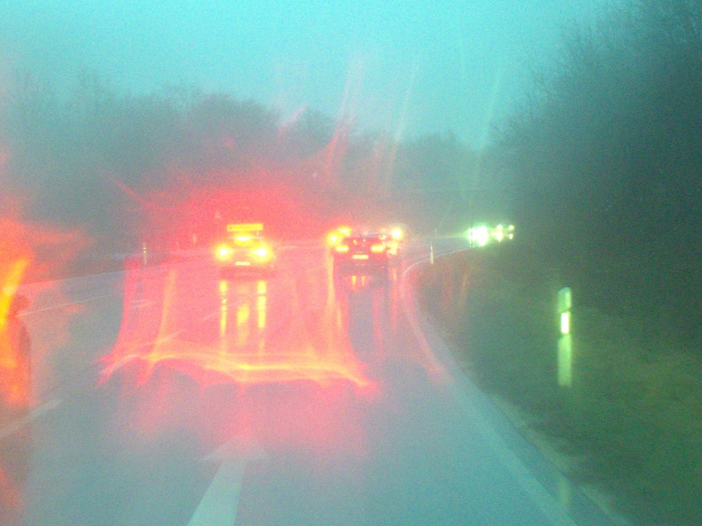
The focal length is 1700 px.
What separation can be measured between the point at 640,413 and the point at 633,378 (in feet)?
7.56

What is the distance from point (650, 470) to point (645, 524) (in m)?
2.12

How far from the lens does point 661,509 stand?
9389 millimetres

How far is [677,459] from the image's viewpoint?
448 inches

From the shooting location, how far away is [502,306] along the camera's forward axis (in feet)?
53.4

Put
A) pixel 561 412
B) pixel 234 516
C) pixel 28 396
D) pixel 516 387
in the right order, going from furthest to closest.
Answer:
pixel 516 387
pixel 561 412
pixel 28 396
pixel 234 516

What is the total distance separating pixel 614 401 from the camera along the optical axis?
1489 centimetres

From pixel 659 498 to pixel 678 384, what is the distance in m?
7.08

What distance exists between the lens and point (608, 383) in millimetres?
15730

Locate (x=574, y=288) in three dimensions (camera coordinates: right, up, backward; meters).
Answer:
(2.13, -0.24, -16.21)

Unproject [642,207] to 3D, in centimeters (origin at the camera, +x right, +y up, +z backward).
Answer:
(698, 132, -4066)

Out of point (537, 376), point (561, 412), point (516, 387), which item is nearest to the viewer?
point (561, 412)

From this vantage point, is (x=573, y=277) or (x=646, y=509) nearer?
(x=646, y=509)

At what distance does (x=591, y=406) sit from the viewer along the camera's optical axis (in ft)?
47.2

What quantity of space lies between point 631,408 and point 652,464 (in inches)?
109

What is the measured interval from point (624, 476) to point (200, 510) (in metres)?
3.05

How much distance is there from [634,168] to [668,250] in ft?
19.2

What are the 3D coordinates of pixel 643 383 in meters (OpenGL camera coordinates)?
(2.83, -1.16, -16.43)

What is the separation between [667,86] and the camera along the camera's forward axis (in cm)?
4420

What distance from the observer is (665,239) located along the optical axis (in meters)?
36.2

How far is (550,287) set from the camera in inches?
643

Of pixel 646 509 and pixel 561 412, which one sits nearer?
pixel 646 509

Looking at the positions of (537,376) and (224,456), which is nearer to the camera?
(224,456)
